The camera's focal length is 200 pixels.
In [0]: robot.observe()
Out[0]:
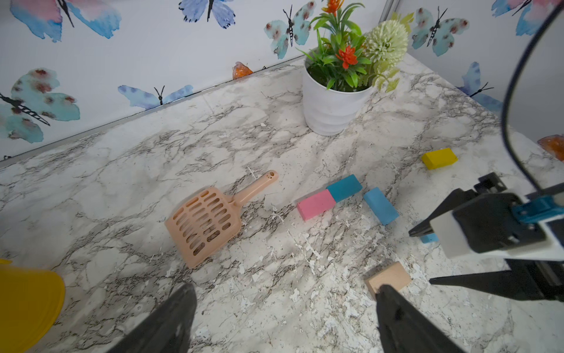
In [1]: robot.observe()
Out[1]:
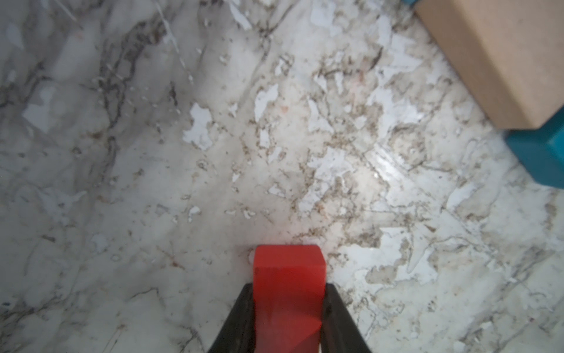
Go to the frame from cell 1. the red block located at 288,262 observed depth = 8 centimeters.
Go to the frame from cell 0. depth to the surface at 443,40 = 58 centimeters.
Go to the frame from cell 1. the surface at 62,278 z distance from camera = 9 centimeters.
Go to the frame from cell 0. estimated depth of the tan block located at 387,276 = 29 centimeters.
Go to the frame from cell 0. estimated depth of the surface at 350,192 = 35 centimeters.
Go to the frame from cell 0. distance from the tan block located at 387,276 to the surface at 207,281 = 26 centimeters.
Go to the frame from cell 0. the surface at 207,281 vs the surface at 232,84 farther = The surface at 232,84.
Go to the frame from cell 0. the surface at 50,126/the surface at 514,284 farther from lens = The surface at 50,126.
